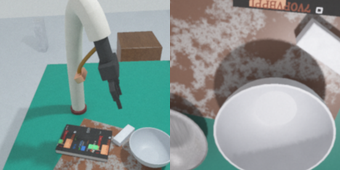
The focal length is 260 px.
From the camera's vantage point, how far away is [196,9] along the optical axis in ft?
1.224

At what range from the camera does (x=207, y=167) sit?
533 mm

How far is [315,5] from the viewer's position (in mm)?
333

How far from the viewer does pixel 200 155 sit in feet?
1.592

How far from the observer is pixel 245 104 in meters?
0.436

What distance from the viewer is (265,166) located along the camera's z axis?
441mm
